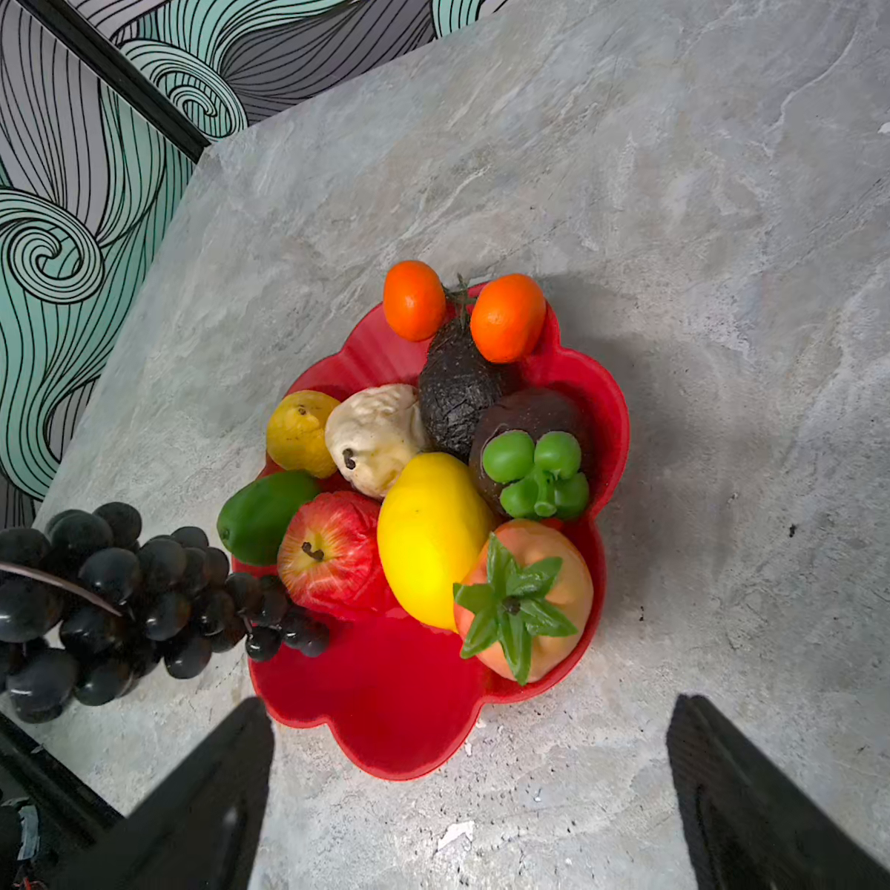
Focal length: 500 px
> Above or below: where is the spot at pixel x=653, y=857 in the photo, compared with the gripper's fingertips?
The spot at pixel x=653, y=857 appears below the gripper's fingertips in the photo.
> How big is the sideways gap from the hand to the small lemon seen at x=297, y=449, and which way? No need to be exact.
My estimate is 4 inches left.
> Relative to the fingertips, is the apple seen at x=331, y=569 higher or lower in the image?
In the image, the apple seen at x=331, y=569 appears higher than the fingertips.
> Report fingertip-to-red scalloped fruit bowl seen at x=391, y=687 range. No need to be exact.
Looks like 8 inches.
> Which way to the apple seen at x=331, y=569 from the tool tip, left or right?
Going by the photo, left.
